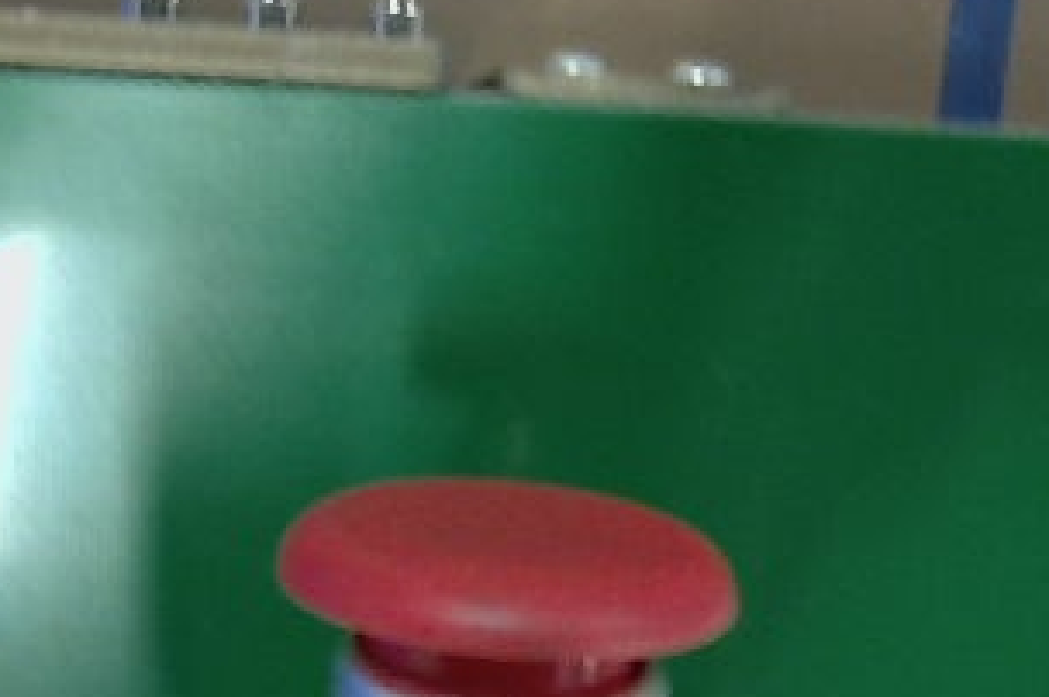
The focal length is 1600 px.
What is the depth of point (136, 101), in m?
0.182
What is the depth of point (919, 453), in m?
0.190
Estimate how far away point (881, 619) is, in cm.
19.3
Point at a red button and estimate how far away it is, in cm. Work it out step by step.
Pixel: (484, 588)
Endpoints: (288, 591), (736, 591)
Apparent size = 736 − 288 = 448 px
Real size ≈ 3.9 cm
Depth = focal length × real size ÷ apparent size = 1600 × 3.9 ÷ 448 = 13.9 cm
